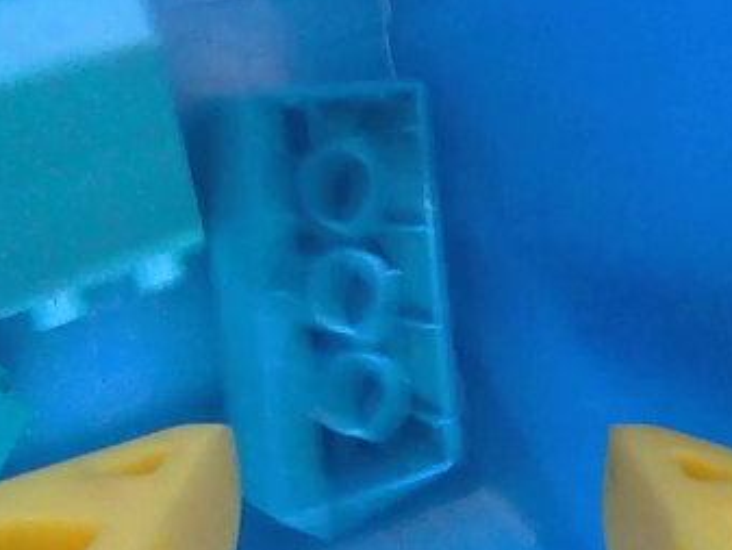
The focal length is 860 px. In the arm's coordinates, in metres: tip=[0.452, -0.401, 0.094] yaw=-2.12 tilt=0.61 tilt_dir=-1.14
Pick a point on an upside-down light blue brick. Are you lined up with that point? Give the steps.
Upside-down light blue brick: pixel (339, 303)
Where the gripper would land if it went straight down: (323, 390)
Error right in the picture ≈ 0.002 m
Error up in the picture ≈ 0.013 m
Picture right, in the arm's axes = (cos(yaw), sin(yaw)) = (cos(-2.12), sin(-2.12)) = (-0.522, -0.853)
Picture up, in the arm's axes = (-sin(yaw), cos(yaw)) = (0.853, -0.522)
Move = error right × picture right + error up × picture up = 0.002 × (-0.522, -0.853) + 0.013 × (0.853, -0.522) = (0.010, -0.008) m
Target = tip + move = (0.452, -0.401) + (0.010, -0.008) = (0.462, -0.409) m
Distance to move = √(0.010² + (-0.008)²) = 0.013 m
Lined up (within 0.02 m)? 0.013 < 0.02, so yes
